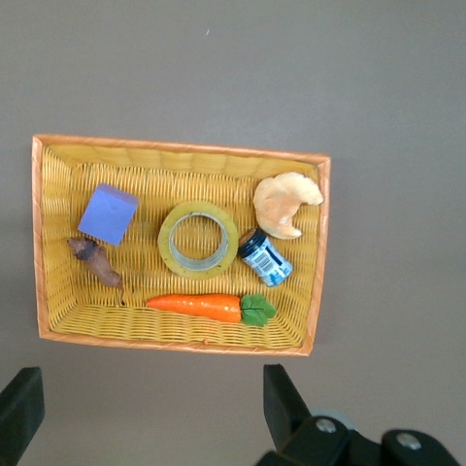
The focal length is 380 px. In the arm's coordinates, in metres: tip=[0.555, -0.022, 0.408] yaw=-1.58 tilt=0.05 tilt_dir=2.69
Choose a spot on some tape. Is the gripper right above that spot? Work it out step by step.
Tape: at (194, 269)
Spot straight below the gripper: (174, 232)
Error right in the image ~ 0.027 m
Error up in the image ~ -0.052 m
Image right, in the arm's axes = (cos(yaw), sin(yaw)) = (cos(-1.58), sin(-1.58)) = (-0.009, -1.000)
Image up, in the arm's axes = (-sin(yaw), cos(yaw)) = (1.000, -0.009)
Move = error right * image right + error up * image up = 0.027 * (-0.009, -1.000) + (-0.052) * (1.000, -0.009) = (-0.052, -0.027) m
Target = tip + move = (0.555, -0.022) + (-0.052, -0.027) = (0.503, -0.049) m
Distance to move = sqrt((-0.052)**2 + (-0.027)**2) = 0.059 m
Lined up (within 0.02 m)? 0.059 >= 0.02, so no
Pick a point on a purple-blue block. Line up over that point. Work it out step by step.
Purple-blue block: at (111, 209)
Spot straight below the gripper: (174, 232)
Error right in the image ~ -0.081 m
Error up in the image ~ 0.039 m
Image right, in the arm's axes = (cos(yaw), sin(yaw)) = (cos(-1.58), sin(-1.58)) = (-0.009, -1.000)
Image up, in the arm's axes = (-sin(yaw), cos(yaw)) = (1.000, -0.009)
Move = error right * image right + error up * image up = -0.081 * (-0.009, -1.000) + 0.039 * (1.000, -0.009) = (0.040, 0.081) m
Target = tip + move = (0.555, -0.022) + (0.040, 0.081) = (0.595, 0.059) m
Distance to move = sqrt(0.040**2 + 0.081**2) = 0.090 m
Lined up before the move (within 0.02 m)? 0.090 >= 0.02, so no
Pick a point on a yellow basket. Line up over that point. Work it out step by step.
Yellow basket: at (81, 311)
Spot straight below the gripper: (174, 232)
Error right in the image ~ -0.142 m
Error up in the image ~ -0.116 m
Image right, in the arm's axes = (cos(yaw), sin(yaw)) = (cos(-1.58), sin(-1.58)) = (-0.009, -1.000)
Image up, in the arm's axes = (-sin(yaw), cos(yaw)) = (1.000, -0.009)
Move = error right * image right + error up * image up = -0.142 * (-0.009, -1.000) + (-0.116) * (1.000, -0.009) = (-0.115, 0.143) m
Target = tip + move = (0.555, -0.022) + (-0.115, 0.143) = (0.440, 0.121) m
Distance to move = sqrt((-0.115)**2 + 0.143**2) = 0.184 m
Lined up before the move (within 0.02 m)? 0.184 >= 0.02, so no
